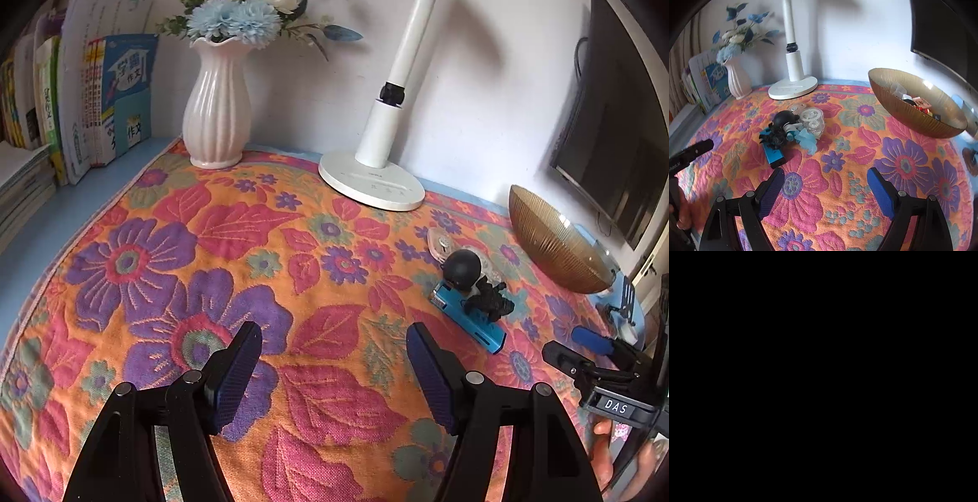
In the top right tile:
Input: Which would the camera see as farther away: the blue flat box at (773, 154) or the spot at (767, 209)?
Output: blue flat box at (773, 154)
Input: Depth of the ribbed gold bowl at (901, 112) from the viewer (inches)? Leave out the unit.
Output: 6.1
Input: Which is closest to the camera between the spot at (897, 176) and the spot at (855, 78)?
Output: spot at (897, 176)
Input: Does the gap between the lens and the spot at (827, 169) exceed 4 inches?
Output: yep
